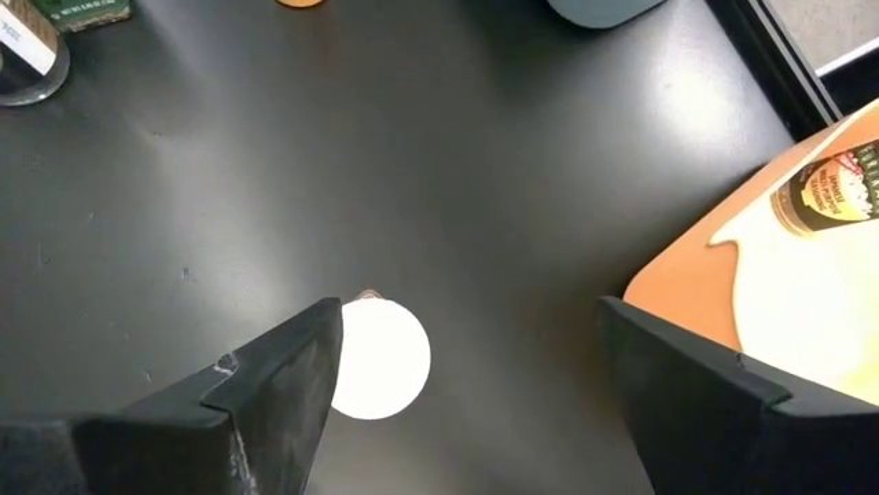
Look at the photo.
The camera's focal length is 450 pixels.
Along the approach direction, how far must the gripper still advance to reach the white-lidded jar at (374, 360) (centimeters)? about 4.8 cm
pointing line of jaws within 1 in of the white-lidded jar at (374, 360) no
